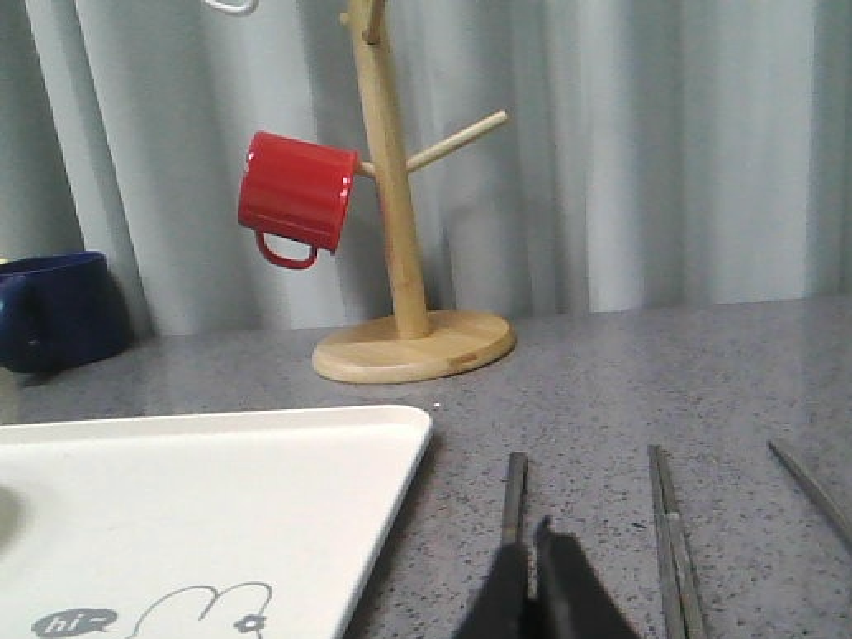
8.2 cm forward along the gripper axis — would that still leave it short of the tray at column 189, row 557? Yes
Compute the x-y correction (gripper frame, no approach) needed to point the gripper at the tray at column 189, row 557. It's 14.8 cm left and 12.4 cm down.
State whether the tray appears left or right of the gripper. Left, I think.
